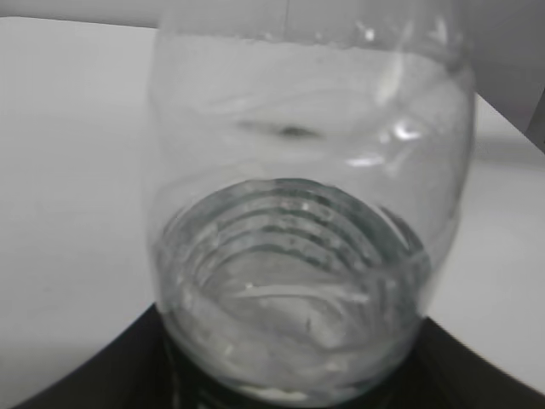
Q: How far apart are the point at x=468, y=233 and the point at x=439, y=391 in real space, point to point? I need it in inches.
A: 6.7
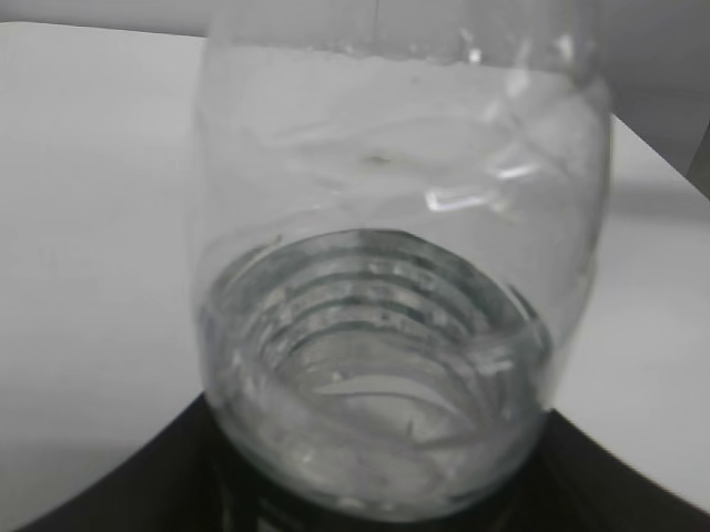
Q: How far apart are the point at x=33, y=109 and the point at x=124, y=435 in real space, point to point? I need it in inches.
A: 11.4
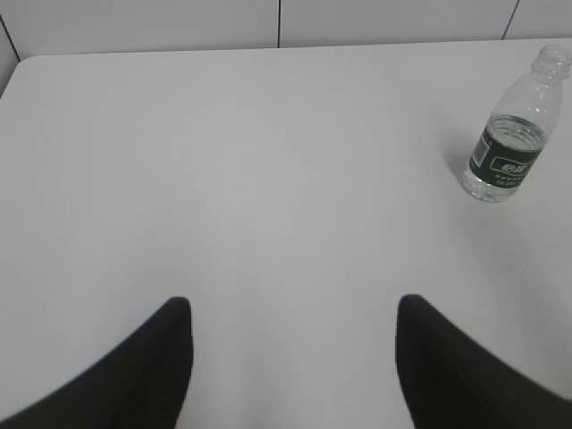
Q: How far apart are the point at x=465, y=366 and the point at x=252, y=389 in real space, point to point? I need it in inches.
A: 11.3
